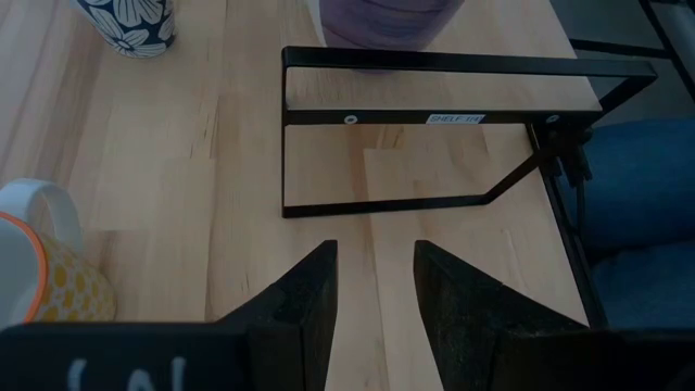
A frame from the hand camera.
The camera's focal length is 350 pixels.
Getting the TCP in line with the blue floral mug at (134, 22) takes 198 mm to the left and 97 mm up.
The yellow-patterned mug at (54, 289) is located 170 mm from the end effector's fingertips.
The remaining forward travel before the fingers are even with the blue floral mug at (134, 22) is 238 mm.
